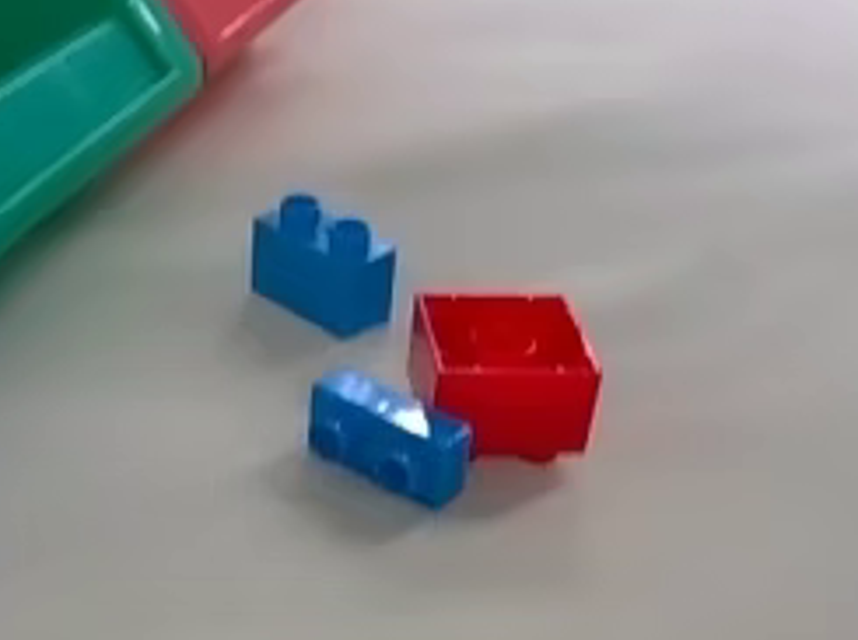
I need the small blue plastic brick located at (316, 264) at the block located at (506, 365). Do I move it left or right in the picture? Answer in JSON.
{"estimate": "right"}
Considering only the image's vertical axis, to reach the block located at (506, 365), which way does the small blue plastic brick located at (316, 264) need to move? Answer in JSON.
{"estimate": "down"}
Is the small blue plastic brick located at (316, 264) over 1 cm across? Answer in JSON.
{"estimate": true}
